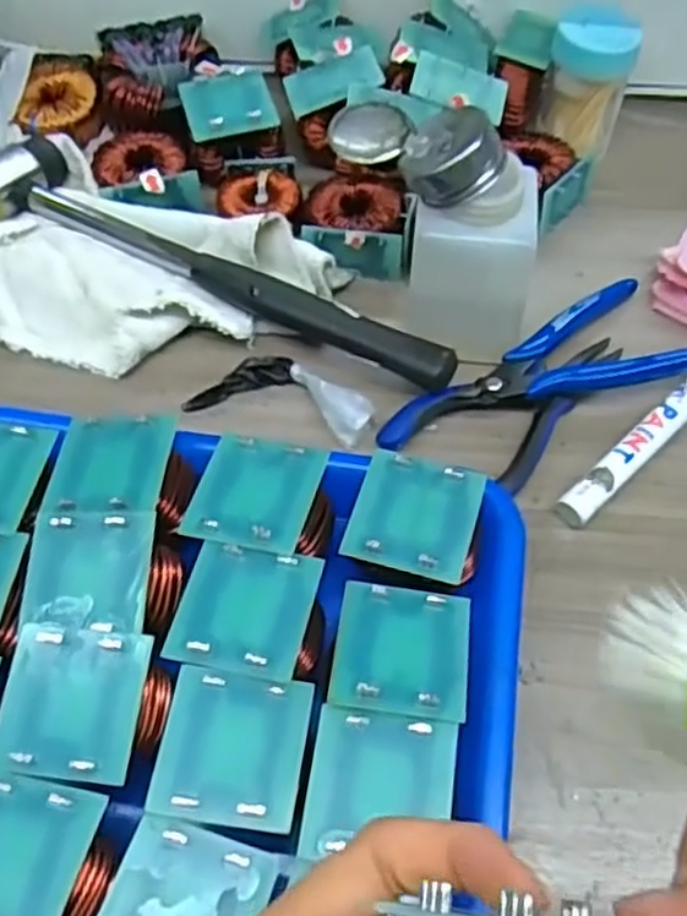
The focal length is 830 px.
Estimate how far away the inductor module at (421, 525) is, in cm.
31.1
